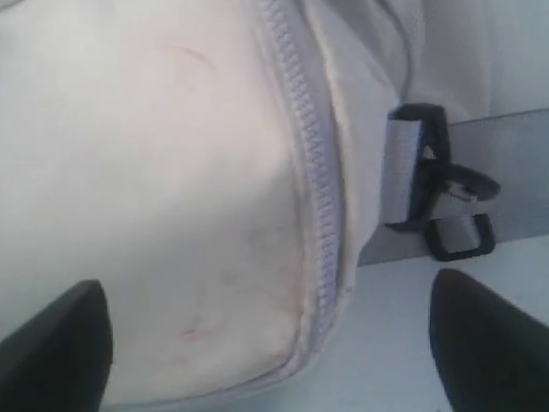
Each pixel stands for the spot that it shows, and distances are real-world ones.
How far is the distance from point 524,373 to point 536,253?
0.196 meters

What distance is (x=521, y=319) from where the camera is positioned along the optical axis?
0.096 m

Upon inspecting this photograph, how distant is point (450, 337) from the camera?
0.113 meters

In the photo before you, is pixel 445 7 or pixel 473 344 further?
pixel 445 7

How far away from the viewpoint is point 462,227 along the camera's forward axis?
0.265 meters

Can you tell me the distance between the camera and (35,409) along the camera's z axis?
0.088 m

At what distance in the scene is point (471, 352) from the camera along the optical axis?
103mm

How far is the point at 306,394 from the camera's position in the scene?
27.4 cm

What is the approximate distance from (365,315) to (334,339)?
20 mm

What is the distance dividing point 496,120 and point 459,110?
1.8 cm

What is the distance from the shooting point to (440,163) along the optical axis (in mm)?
234

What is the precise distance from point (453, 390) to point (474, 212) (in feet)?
0.537

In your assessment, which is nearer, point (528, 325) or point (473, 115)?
point (528, 325)

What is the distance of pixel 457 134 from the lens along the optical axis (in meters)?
0.268

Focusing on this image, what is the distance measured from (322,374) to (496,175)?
0.437 feet

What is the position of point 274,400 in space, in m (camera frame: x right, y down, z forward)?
(0.000, 0.102, 0.276)

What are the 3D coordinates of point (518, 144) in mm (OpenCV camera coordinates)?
(121, -31, 264)

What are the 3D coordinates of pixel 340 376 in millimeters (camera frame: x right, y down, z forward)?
(34, 87, 271)

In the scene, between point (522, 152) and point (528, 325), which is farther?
point (522, 152)

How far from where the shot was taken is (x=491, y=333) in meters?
0.095

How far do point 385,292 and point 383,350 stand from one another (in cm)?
2.9
